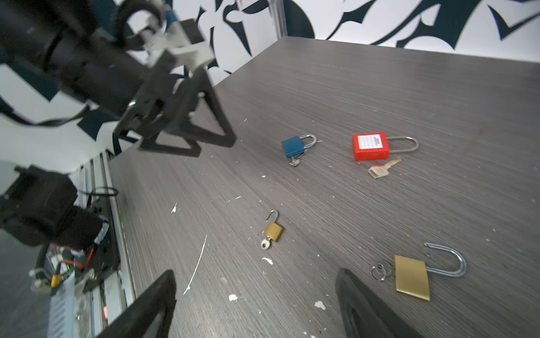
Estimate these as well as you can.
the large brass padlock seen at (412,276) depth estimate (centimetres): 20
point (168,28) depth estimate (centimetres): 21
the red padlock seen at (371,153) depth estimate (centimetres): 29
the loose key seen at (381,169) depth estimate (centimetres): 28
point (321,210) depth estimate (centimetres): 27
